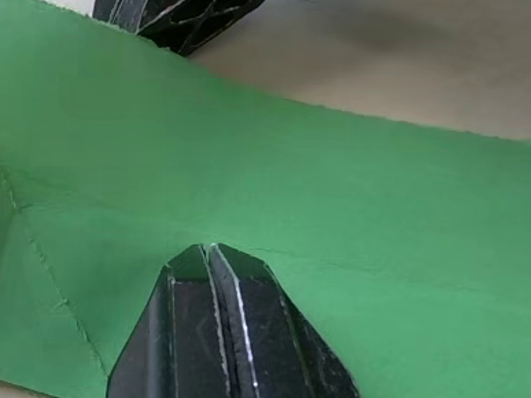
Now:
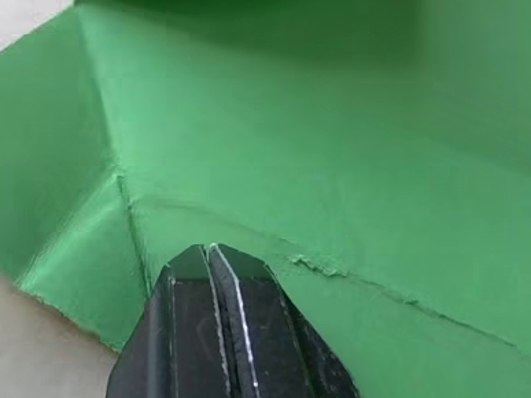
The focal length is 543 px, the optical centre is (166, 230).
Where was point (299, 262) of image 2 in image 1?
hidden
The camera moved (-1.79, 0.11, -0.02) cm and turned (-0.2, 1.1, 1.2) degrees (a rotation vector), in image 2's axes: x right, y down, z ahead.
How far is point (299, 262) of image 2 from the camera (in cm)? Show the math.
Same point in image 1: hidden, so can't triangulate
Depth by eye ~ 10.4 cm
